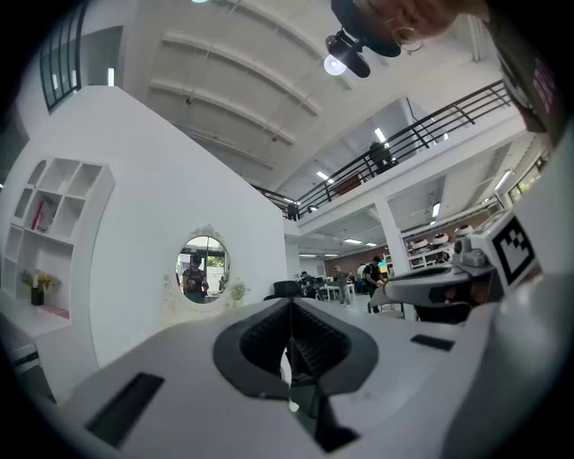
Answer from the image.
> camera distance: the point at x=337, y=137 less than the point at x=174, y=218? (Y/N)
N.
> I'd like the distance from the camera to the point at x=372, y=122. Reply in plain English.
Estimated at 342 centimeters.
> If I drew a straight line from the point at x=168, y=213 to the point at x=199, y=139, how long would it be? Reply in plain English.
The distance is about 473 centimeters.
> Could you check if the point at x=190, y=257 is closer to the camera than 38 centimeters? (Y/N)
N.
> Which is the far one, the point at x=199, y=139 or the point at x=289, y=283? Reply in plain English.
the point at x=199, y=139
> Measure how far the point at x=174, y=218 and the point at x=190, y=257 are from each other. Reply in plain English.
I'd say 36 centimeters.
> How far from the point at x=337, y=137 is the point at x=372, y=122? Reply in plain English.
That's roughly 149 centimeters.
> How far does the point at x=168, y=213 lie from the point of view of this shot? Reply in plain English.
The camera is 91 centimeters from the point at x=168, y=213.
